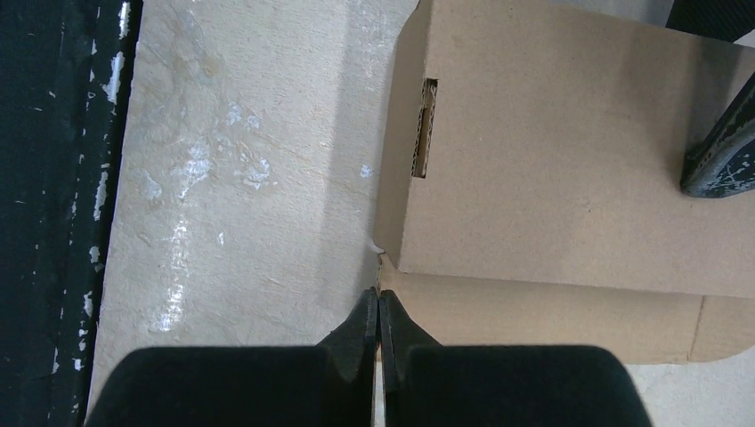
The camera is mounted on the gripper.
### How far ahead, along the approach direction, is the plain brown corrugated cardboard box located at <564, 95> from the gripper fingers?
1.3 in

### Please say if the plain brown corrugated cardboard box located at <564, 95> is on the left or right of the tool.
right

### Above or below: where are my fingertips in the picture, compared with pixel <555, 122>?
below

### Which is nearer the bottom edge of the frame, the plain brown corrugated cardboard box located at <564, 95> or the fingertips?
the fingertips

